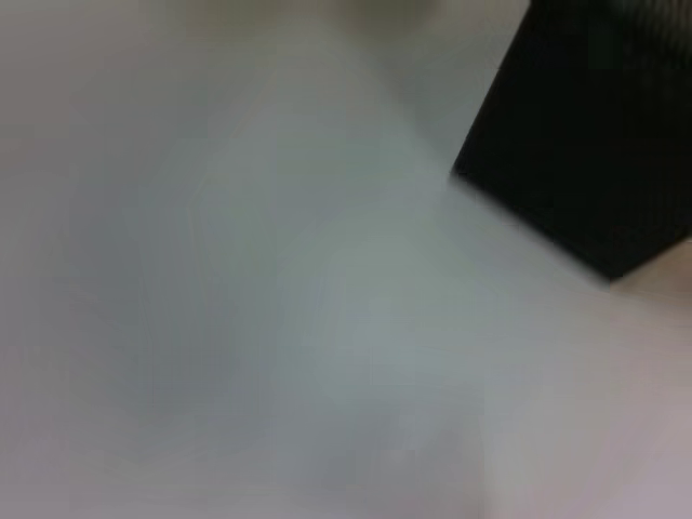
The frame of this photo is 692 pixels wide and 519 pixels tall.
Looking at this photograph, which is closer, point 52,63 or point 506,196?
point 506,196

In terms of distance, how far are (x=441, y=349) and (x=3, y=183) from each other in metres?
0.17

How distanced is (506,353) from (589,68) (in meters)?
0.11

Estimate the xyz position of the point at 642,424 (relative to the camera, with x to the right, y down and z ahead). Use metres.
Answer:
(0.102, 0.058, 0.233)

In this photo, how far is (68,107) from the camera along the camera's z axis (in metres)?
0.25

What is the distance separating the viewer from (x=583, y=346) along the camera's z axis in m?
0.24

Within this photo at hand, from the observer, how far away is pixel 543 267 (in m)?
0.25

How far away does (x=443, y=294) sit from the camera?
0.24 m

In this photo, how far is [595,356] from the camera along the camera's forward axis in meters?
0.24

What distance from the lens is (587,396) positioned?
23.4 cm

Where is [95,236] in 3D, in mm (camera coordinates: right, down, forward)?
(-94, -9, 240)

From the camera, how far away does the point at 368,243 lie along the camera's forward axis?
0.802 feet

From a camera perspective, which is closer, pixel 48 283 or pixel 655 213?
pixel 655 213

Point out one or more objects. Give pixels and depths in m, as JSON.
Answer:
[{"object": "pen holder", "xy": [595, 142], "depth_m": 0.173}, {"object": "white table", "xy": [271, 325], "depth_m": 0.235}]

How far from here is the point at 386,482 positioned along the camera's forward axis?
8.77 inches

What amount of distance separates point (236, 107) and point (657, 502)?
0.21m

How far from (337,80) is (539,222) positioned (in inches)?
3.83
